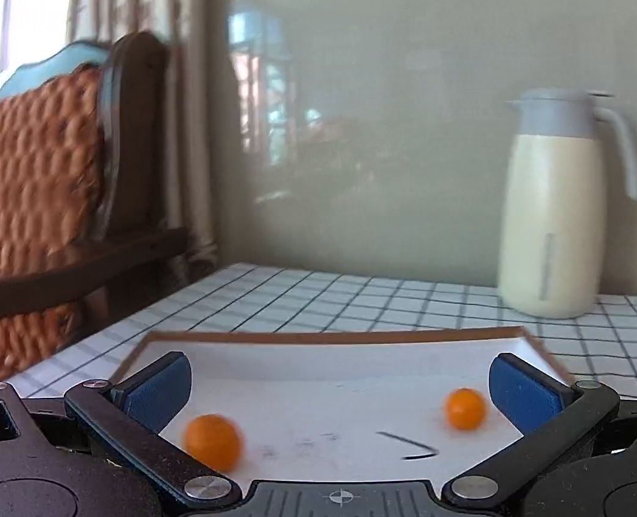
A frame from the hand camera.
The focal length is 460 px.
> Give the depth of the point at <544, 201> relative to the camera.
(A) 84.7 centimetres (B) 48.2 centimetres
B
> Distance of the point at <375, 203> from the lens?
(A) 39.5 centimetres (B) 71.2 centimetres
B
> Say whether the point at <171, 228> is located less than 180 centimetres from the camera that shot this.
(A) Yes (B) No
A
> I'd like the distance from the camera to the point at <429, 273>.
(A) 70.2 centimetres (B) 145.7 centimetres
A
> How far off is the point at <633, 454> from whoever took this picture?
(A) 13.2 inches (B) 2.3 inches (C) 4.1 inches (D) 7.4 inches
B
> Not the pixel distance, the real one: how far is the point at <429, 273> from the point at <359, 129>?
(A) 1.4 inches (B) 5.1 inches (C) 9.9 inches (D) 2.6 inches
C
